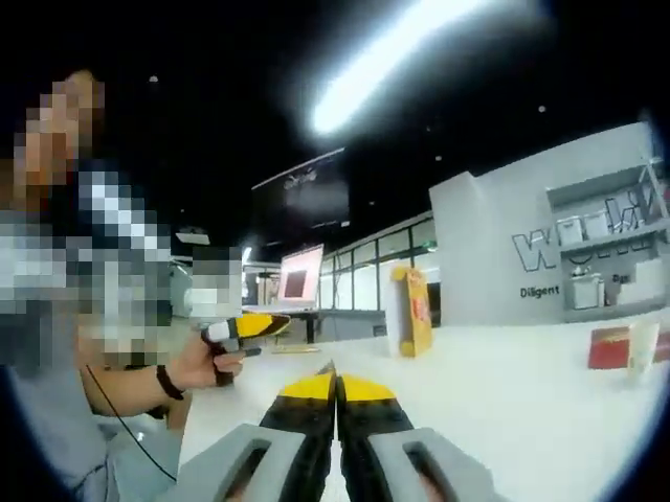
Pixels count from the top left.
Is the lit screen located at <298, 277> less than 1300 mm from the camera? -> Yep.
which is deeper the table located at <503, 397> or the yellow pouch located at <415, 311> -> yellow pouch
Estimate depth: the point at <269, 211>. (in mm) -> 1012
Is the point at <203, 395> less than 500 mm away from where the picture was taken? -> Yep.
